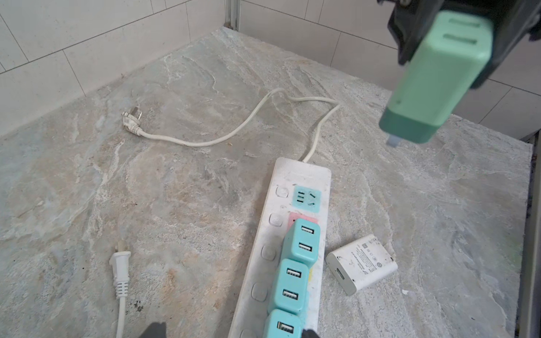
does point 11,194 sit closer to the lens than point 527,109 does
yes
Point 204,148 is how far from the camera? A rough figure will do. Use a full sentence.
Point 204,148 sits 0.39 m from the camera.
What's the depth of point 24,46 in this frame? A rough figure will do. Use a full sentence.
The z-distance from the camera to point 24,46 is 0.36 m.
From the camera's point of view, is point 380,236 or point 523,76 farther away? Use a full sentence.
Out of point 523,76 and point 380,236, the one further from the camera is point 523,76.
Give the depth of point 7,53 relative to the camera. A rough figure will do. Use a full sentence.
In this image, the depth of point 7,53 is roughly 0.35 m.
